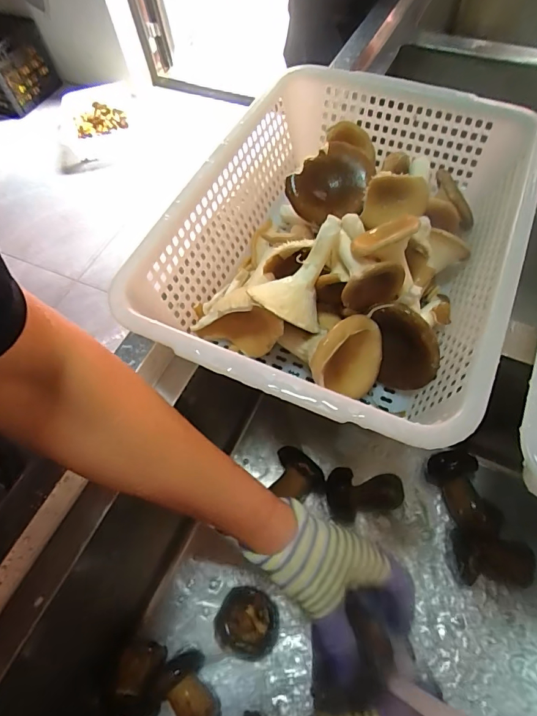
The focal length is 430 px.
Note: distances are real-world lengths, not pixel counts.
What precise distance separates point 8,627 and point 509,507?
22.39 inches

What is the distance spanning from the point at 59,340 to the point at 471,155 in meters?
0.47

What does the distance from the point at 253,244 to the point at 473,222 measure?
0.844 feet

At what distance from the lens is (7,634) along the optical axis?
0.34 m

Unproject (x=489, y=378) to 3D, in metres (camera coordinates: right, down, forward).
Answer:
(0.152, 0.014, 0.289)

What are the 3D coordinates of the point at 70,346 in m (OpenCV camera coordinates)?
(-0.133, -0.008, 0.289)

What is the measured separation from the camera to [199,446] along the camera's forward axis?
1.055 feet

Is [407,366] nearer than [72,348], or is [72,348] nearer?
[72,348]

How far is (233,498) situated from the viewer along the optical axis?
0.32 meters

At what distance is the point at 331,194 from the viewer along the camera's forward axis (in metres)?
0.43

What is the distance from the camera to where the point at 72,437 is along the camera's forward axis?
0.29 meters

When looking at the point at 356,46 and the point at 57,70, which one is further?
the point at 57,70

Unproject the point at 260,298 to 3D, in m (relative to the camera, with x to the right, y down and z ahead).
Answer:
(-0.007, -0.052, 0.372)

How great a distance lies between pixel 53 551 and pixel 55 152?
7.046 ft

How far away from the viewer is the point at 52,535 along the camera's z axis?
373mm

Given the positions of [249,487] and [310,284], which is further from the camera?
[310,284]

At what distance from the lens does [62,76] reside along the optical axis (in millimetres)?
2174

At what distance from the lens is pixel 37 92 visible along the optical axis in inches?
83.17

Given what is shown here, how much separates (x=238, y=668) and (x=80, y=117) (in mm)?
2292

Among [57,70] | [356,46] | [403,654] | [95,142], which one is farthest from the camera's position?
[57,70]

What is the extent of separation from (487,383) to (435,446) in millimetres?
58

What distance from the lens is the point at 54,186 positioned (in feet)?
5.99

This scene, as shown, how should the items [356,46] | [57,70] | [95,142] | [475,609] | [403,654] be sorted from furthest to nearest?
[57,70] → [95,142] → [356,46] → [475,609] → [403,654]
